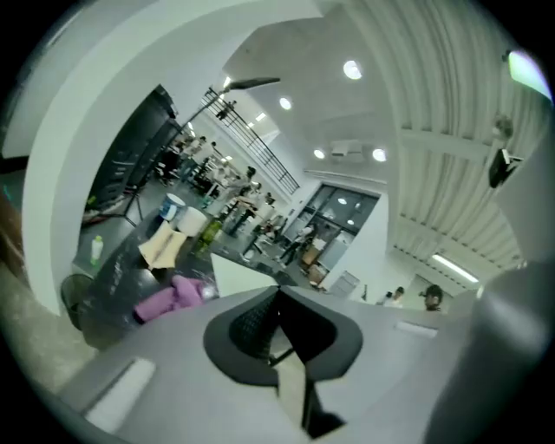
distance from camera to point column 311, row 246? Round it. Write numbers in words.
five hundred sixty-one centimetres
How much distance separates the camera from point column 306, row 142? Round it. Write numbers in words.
six hundred centimetres
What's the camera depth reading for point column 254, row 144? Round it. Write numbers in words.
five hundred fifty-two centimetres
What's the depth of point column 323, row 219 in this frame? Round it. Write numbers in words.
six hundred centimetres
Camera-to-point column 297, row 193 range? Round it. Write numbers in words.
seven hundred fifty-five centimetres
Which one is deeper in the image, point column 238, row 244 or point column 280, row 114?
point column 280, row 114
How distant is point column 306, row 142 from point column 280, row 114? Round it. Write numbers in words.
one hundred eighty-seven centimetres
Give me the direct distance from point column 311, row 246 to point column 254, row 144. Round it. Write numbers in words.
five hundred thirty-five centimetres
